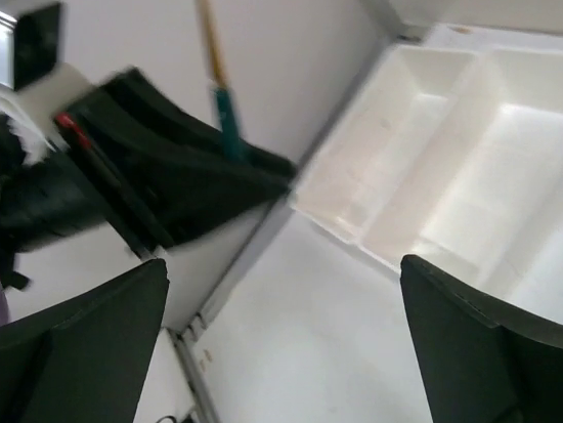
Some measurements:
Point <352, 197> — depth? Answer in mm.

It's roughly 598 mm from the lens.

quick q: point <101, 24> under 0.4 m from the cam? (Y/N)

N

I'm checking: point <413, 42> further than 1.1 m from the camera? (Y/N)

N

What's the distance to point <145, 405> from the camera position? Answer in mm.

Roughly 730 mm from the viewpoint.

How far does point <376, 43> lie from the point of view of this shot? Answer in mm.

Somewhere near 803 mm.

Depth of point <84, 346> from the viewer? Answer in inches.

Its depth is about 3.6 in.

